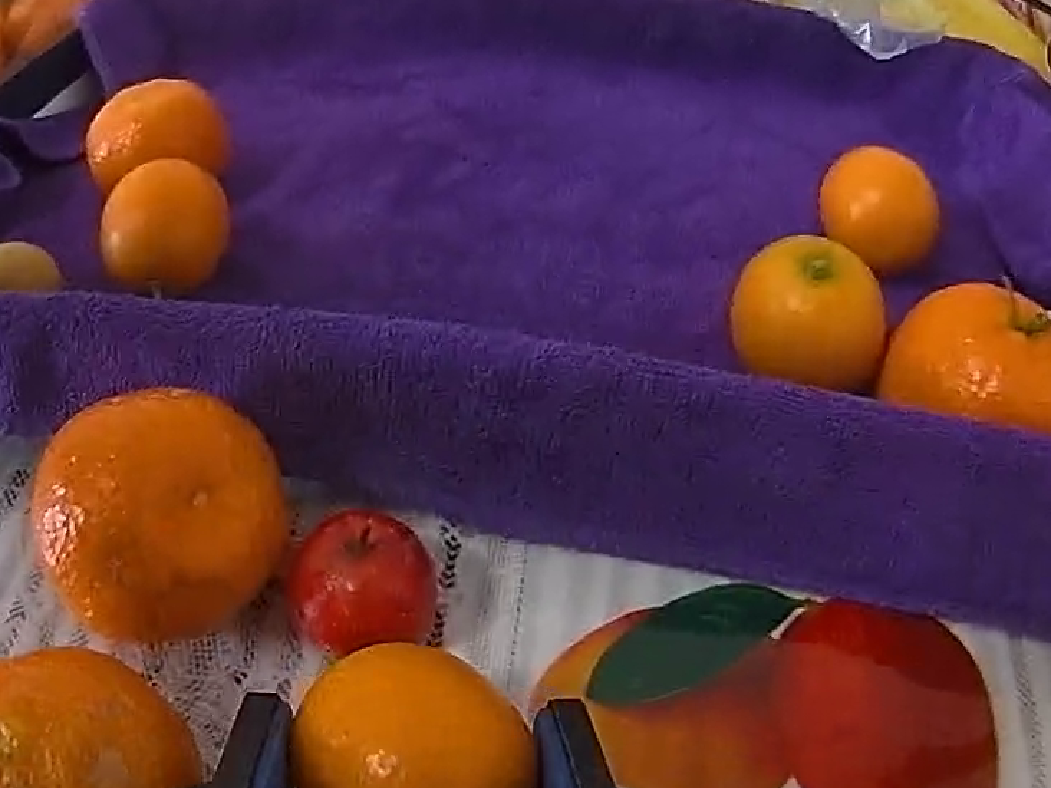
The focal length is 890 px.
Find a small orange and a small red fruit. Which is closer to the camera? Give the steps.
Small orange: at (415, 767), depth ≈ 10.0 cm
Small red fruit: at (361, 580), depth ≈ 13.6 cm
Compare the depths: 10.0 < 13.6
Answer: small orange
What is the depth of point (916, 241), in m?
0.186
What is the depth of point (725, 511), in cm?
14.1
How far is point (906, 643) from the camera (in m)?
0.139
